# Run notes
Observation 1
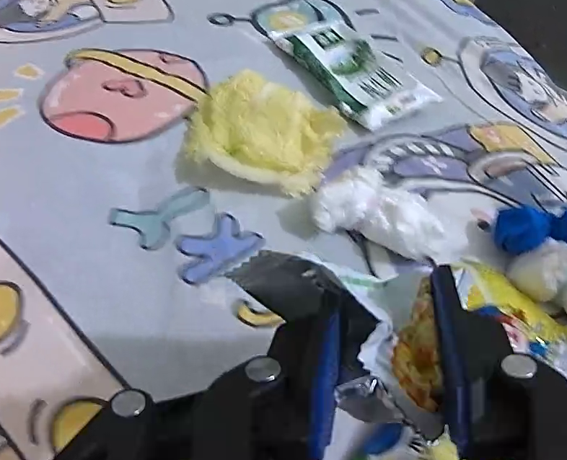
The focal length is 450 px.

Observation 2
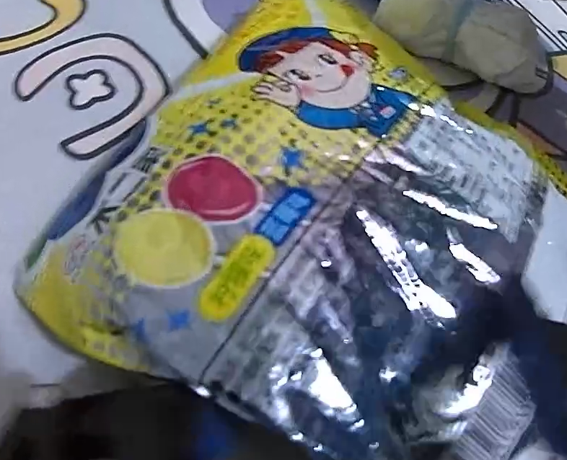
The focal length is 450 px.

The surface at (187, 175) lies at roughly 101 millimeters from the camera.
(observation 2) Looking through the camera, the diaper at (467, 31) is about 161 millimeters away.
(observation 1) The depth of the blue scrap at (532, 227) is 256 millimeters.
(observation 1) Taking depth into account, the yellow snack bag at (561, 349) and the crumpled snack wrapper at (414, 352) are 178 millimeters apart.
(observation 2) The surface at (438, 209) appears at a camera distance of 116 millimeters.
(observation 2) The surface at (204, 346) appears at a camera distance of 81 millimeters.
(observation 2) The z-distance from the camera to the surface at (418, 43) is 164 millimeters.
